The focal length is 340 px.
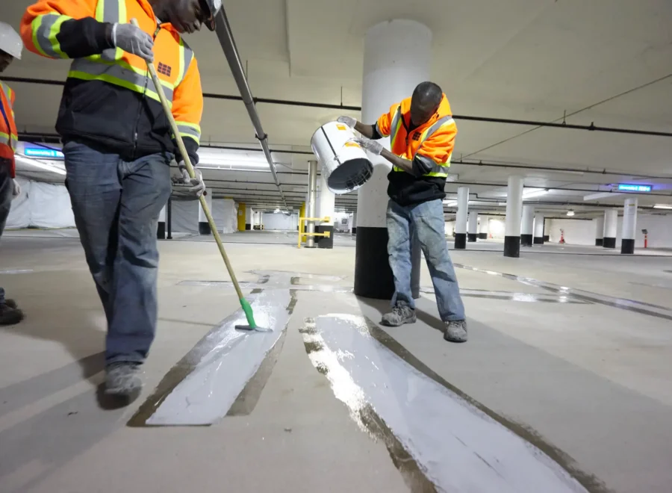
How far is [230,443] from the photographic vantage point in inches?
36.1

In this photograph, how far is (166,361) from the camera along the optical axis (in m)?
1.45

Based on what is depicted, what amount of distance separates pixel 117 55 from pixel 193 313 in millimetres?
1563

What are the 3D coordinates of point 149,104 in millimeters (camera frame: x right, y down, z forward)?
(-659, -503, 1194)

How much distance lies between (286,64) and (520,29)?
2.88 m

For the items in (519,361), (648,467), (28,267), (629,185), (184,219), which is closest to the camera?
(648,467)

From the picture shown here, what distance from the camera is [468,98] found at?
5.43 meters

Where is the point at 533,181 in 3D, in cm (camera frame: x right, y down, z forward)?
(734, -240, 1255)

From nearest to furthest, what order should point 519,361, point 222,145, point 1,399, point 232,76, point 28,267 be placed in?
point 1,399 → point 519,361 → point 28,267 → point 232,76 → point 222,145

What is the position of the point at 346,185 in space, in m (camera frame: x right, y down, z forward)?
(0.07, -0.45, 2.49)

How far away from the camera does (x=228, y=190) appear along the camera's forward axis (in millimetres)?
18625

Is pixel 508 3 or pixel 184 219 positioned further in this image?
pixel 184 219

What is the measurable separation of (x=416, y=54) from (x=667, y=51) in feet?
10.5

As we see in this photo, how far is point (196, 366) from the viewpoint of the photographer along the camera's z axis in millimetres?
1405

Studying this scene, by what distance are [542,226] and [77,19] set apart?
103ft

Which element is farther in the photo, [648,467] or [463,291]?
[463,291]

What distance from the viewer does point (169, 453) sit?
874 mm

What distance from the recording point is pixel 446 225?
36094mm

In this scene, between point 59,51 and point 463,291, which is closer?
point 59,51

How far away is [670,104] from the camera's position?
207 inches

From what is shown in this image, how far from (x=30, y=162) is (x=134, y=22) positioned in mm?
14700

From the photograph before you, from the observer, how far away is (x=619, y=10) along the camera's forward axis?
10.5 feet

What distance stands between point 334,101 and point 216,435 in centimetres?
568
